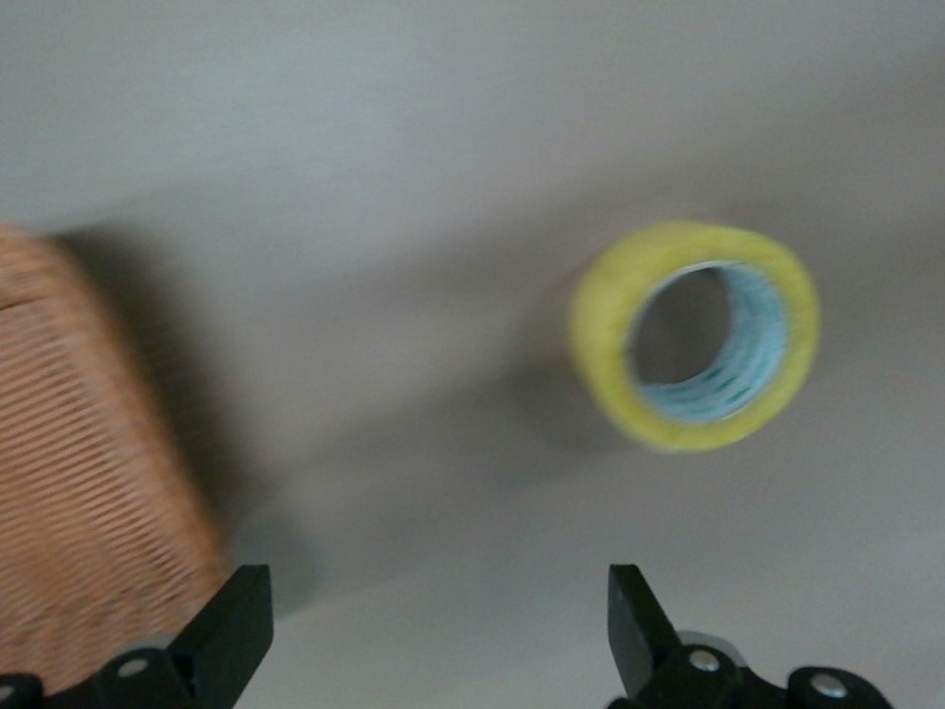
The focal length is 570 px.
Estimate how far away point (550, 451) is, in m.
0.33
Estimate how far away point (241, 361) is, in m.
0.30
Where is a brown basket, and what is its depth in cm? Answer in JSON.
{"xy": [110, 553], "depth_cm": 32.5}
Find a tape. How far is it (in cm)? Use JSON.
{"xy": [703, 412], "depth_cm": 29.4}
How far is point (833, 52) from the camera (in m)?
0.28
